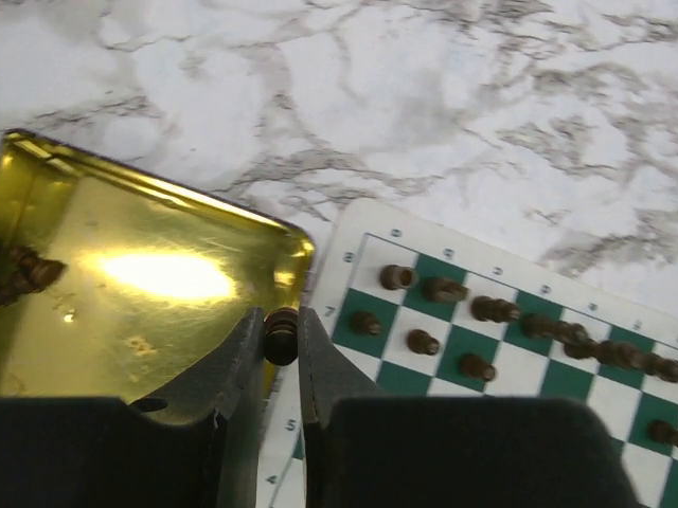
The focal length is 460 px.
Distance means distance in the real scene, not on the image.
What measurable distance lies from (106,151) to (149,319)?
106 mm

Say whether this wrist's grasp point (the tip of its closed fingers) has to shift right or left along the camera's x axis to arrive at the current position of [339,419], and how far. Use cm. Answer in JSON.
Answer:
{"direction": "right", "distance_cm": 1.9}

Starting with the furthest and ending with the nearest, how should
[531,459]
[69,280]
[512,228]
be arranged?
[512,228]
[69,280]
[531,459]

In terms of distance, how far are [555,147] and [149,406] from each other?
0.333 m

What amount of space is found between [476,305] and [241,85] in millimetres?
210

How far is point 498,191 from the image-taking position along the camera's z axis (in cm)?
32.1

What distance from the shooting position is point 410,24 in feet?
1.034

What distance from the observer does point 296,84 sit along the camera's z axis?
29.7 centimetres

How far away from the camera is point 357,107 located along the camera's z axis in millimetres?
305

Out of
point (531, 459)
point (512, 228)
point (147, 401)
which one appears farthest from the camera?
point (512, 228)

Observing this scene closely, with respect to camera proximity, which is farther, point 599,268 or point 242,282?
point 599,268

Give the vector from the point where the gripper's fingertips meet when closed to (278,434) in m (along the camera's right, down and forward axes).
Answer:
(-0.019, 0.091, 0.133)

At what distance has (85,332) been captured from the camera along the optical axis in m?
0.262

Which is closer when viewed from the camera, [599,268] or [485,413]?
[485,413]

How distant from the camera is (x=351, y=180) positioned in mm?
301

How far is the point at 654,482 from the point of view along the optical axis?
0.333 metres

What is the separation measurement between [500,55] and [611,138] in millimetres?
100

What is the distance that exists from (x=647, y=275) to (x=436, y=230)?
0.528 ft

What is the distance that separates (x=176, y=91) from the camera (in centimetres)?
28.2

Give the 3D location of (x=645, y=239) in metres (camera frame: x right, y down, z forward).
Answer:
(0.218, -0.010, 0.342)

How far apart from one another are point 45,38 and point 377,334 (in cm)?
27.8

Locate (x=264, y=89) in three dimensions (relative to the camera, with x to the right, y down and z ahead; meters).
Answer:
(-0.049, -0.106, 0.293)

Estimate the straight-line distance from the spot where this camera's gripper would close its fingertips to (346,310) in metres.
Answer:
0.150

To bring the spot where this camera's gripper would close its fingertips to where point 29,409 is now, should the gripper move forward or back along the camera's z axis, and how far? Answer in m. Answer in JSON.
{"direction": "back", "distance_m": 0.116}

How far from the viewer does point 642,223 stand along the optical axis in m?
0.342

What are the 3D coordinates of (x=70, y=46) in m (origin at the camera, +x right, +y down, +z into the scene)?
(-0.166, -0.129, 0.271)
